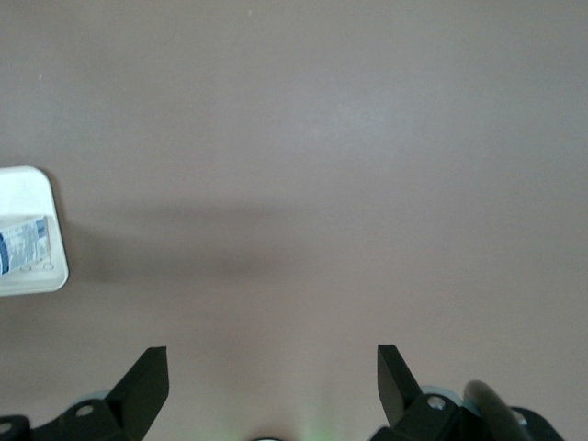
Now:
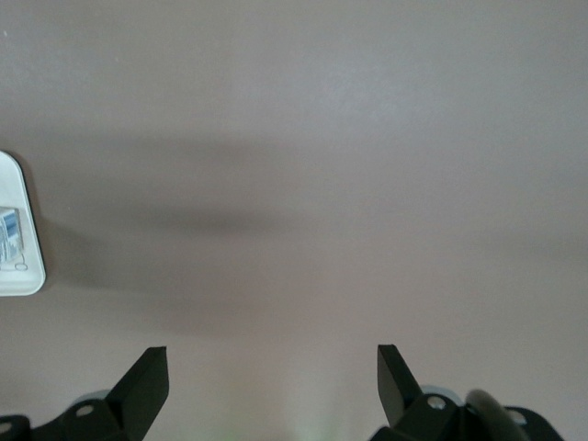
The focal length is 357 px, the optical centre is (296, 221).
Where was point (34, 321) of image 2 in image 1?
[58, 316]
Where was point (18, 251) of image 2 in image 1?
[46, 251]
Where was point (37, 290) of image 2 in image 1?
[60, 287]
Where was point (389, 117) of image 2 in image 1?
[346, 117]
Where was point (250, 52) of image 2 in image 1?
[230, 75]
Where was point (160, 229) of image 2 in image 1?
[164, 226]
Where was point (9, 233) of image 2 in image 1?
[39, 235]
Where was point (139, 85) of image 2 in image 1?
[143, 108]
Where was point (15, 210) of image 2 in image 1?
[44, 217]
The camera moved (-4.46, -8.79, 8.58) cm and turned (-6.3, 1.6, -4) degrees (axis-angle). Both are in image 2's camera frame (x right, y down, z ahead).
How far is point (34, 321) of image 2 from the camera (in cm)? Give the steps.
In image 1: (58, 316)
Lens distortion: small
Corrected for the turn = (58, 316) rotated by (6.3, -1.6, 4) degrees = (44, 259)
Parallax in y = 259 - 321 = -62 px
Pixels from centre = 259 - 221 = 38 px
Depth = (focal length * move down - pixels from centre * move ahead) / parallax = (357 * (-8.79) - 38 * 8.58) / (-62) = (-3138.03 - 326.04) / (-62) = -3464.07 / (-62) = 55.9 cm
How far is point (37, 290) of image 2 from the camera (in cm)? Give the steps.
In image 1: (60, 287)
Lens distortion: small
Corrected for the turn = (60, 287) rotated by (6.3, -1.6, 4) degrees = (46, 231)
Parallax in y = 231 - 290 = -59 px
Pixels from centre = 231 - 221 = 10 px
Depth = (focal length * move down - pixels from centre * move ahead) / parallax = (357 * (-8.79) - 10 * 8.58) / (-59) = (-3138.03 - 85.8) / (-59) = -3223.83 / (-59) = 54.6 cm
